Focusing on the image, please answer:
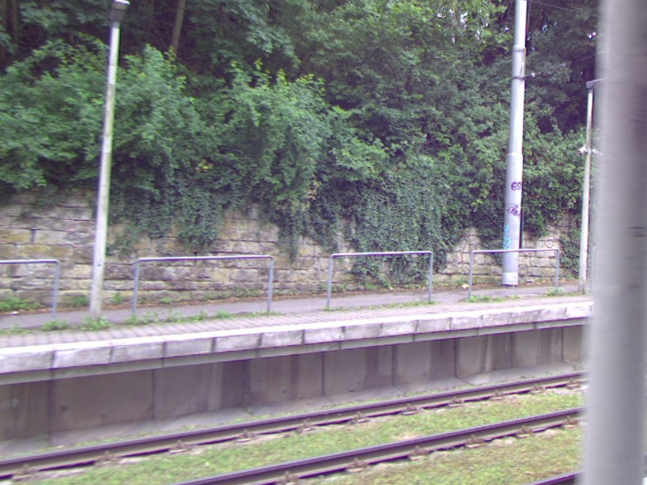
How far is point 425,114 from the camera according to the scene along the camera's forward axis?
15.9 meters

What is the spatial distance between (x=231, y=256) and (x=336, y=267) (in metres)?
3.38

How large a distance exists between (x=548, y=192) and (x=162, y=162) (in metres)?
8.96

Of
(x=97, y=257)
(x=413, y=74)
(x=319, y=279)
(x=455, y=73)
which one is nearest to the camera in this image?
(x=97, y=257)

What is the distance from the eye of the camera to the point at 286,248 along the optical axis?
1293 centimetres

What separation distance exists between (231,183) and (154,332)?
402cm

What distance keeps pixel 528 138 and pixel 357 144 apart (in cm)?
453

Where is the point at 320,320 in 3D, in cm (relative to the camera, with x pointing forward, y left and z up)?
(974, 3, -108)

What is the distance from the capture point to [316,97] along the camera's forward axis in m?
13.7

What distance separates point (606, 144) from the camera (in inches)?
49.4

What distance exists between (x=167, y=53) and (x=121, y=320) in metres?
6.85

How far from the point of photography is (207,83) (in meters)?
13.4

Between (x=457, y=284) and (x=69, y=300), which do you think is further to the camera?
(x=457, y=284)

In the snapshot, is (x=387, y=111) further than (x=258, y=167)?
Yes

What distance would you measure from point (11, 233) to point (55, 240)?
616 millimetres

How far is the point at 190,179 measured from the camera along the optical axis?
40.3 ft

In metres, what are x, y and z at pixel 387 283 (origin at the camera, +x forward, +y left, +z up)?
(13.70, -1.34, -0.82)

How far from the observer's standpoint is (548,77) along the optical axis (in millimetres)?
16343

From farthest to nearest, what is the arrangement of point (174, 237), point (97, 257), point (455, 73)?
point (455, 73) > point (174, 237) > point (97, 257)

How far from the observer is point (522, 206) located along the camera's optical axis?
15.1 metres

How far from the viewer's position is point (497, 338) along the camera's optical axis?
1128cm

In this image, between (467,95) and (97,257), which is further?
(467,95)

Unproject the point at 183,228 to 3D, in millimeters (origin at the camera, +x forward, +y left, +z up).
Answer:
(12128, 2445, 250)
